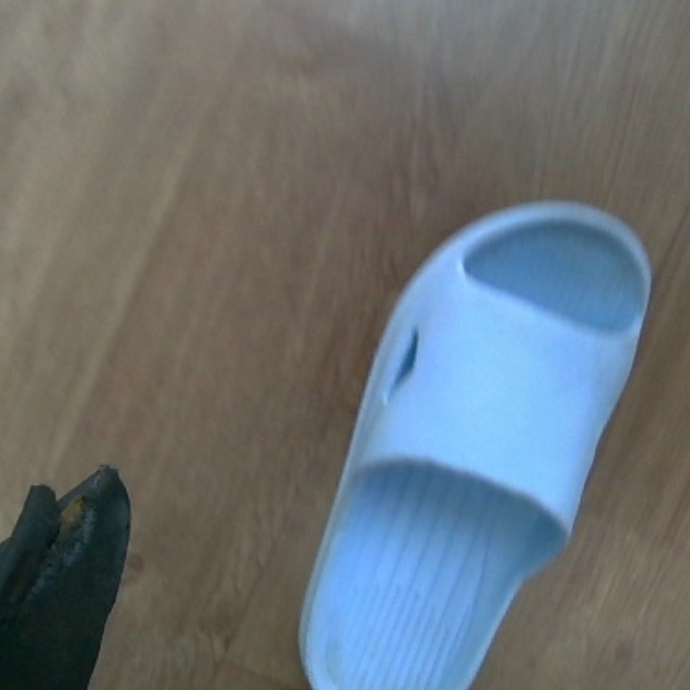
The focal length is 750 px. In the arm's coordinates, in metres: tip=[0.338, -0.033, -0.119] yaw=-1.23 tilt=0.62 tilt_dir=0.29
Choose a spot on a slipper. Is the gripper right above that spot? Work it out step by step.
Slipper: pixel (503, 359)
Spot straight below the gripper: (346, 436)
Error right in the picture ≈ 0.058 m
Error up in the picture ≈ 0.032 m
Picture right, in the arm's axes = (cos(yaw), sin(yaw)) = (cos(-1.23), sin(-1.23)) = (0.334, -0.942)
Picture up, in the arm's axes = (-sin(yaw), cos(yaw)) = (0.942, 0.334)
Move = error right × picture right + error up × picture up = 0.058 × (0.334, -0.942) + 0.032 × (0.942, 0.334) = (0.050, -0.044) m
Target = tip + move = (0.338, -0.033) + (0.050, -0.044) = (0.388, -0.077) m
Length of the move = √(0.050² + (-0.044)²) = 0.067 m
Lined up (within 0.02 m)? 0.067 ≥ 0.02, so no
